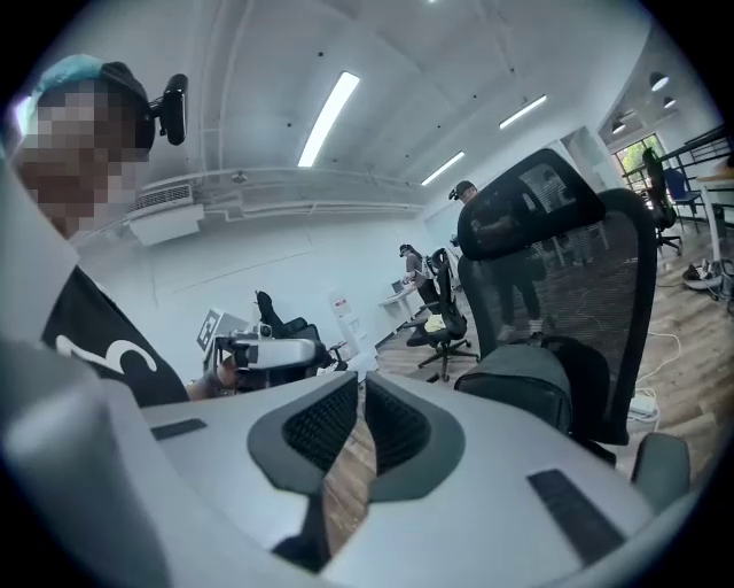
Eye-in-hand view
Quick one: depth of the spot at pixel (391, 245)? I need it in meters. Tell me briefly.

Somewhere near 4.25 m.

please estimate depth for the spot at pixel (406, 371)
I need it in meters. Answer in a sentence.

The camera is 2.06 m from the spot at pixel (406, 371).

Is the spot at pixel (415, 407) in excess of 0.05 m from the lens?

Yes

What depth does the camera see the spot at pixel (406, 151) at? I need it in meters. Answer in a sentence.

I'd estimate 3.47 m.

Calculate the distance from the spot at pixel (406, 151) to the spot at pixel (303, 202). I need it in meters. Tell me briefly.

roughly 2.88 m

Which object, the spot at pixel (257, 209) or the spot at pixel (303, 202), has more distance to the camera? Tell me briefly.

the spot at pixel (303, 202)

distance from camera to the spot at pixel (357, 195)? I need it in meters. Tell me briefly.

About 3.57 m.

